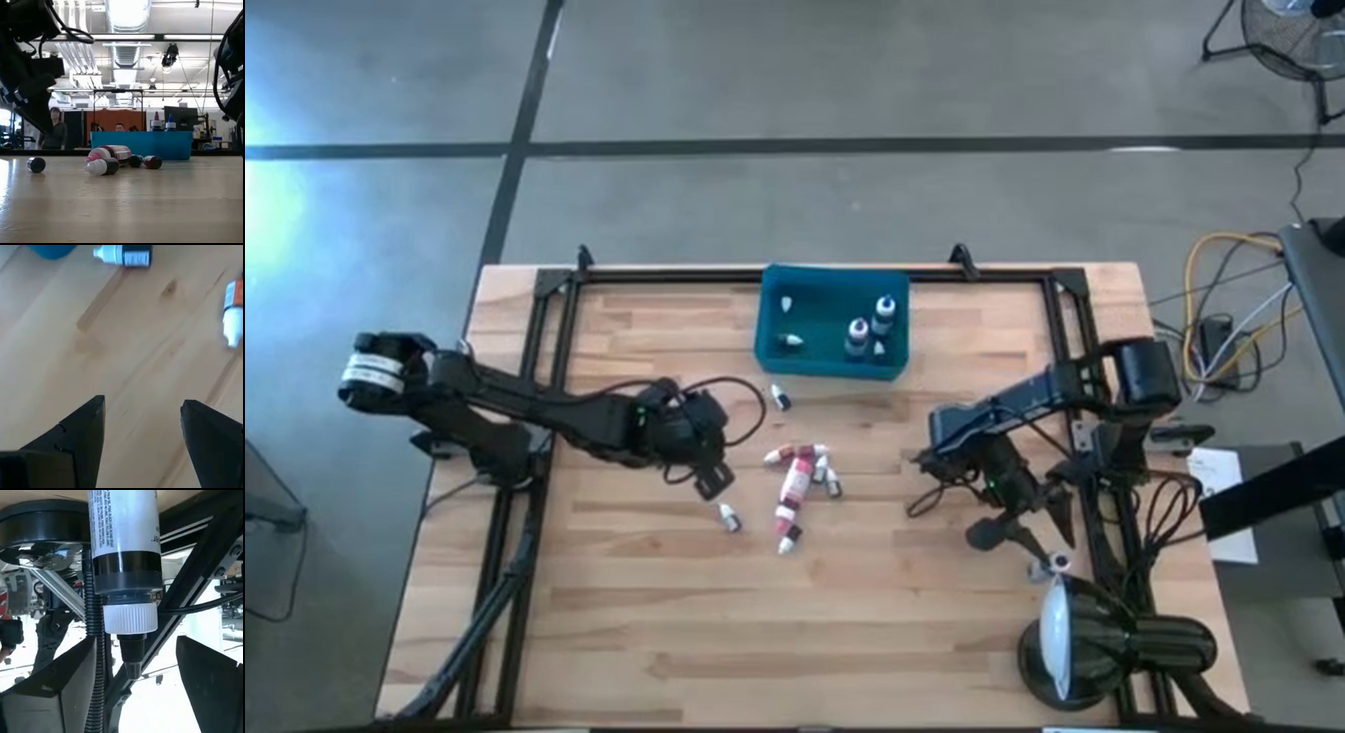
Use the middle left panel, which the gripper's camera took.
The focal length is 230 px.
Taking depth into account, what's the distance between point 108,314 and point 191,420?
1: 21.1 inches
2: 44.7 inches
3: 4.7 inches
4: 10.0 inches
3
what is distance of point 177,301 to the camera
1: 7.1 inches
2: 13.7 inches
1
Judging from the image, how far is point 59,396 from point 94,251?
1: 2.9 inches
2: 4.8 inches
3: 1.8 inches
2
Distance from camera to point 191,420: does it exceed 7 inches?
1: Yes
2: No
2
From where this photo was taken, how far away is point 220,442?
1: 5.6 inches
2: 2.8 inches
3: 1.4 inches
2
Guess how far point 59,396 is from the lens.
1: 6.8 inches
2: 3.8 inches
1
How far into the scene is point 94,251, counting from the camera?
1: 4.8 inches
2: 7.4 inches
3: 11.5 inches
2
What's the straight distance from point 228,343 over to point 220,442?
1: 6.6 inches
2: 4.6 inches
2
